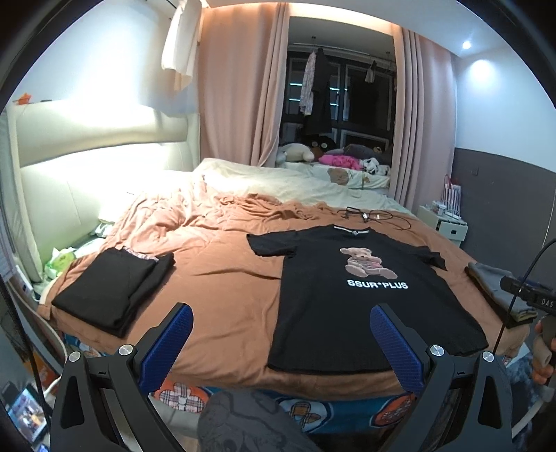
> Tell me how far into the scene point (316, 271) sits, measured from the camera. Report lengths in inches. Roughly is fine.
24 inches
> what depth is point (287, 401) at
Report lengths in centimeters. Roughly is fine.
37 centimeters
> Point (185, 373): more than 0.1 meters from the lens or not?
Yes
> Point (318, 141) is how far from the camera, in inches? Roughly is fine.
89 inches
